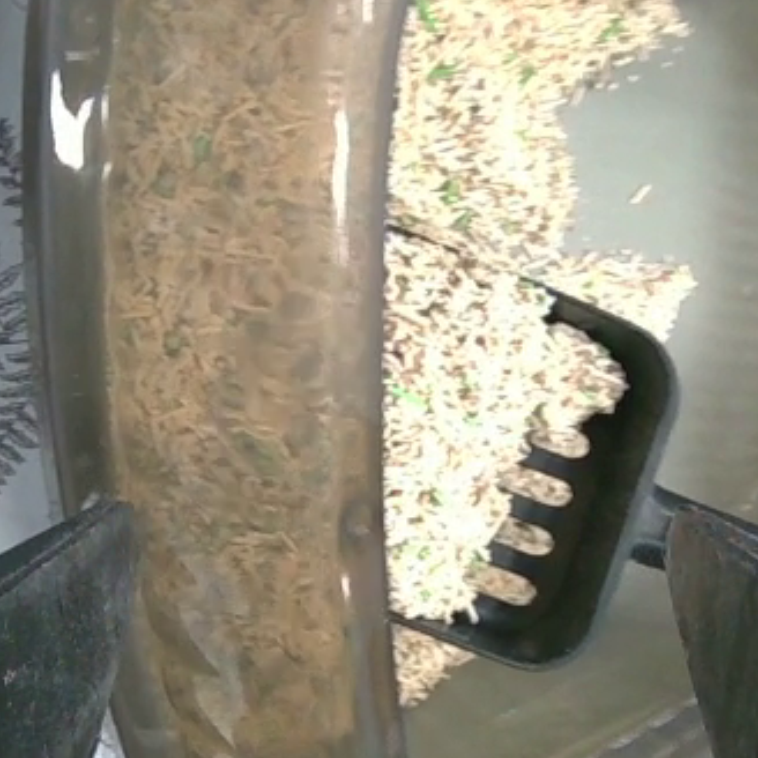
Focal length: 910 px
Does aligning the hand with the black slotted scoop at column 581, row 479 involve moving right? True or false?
True.
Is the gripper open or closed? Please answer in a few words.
The gripper is open.
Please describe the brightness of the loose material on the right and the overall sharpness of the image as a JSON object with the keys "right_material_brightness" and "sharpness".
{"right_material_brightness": "very bright, partly overexposed", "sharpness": "somewhat soft"}
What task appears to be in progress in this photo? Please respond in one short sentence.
Loose, shredded-looking material appears to be being scooped up.
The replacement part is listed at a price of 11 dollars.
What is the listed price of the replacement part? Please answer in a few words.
11 dollars
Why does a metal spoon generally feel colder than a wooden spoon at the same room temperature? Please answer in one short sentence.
Metal conducts heat away from the hand more quickly than wood does.
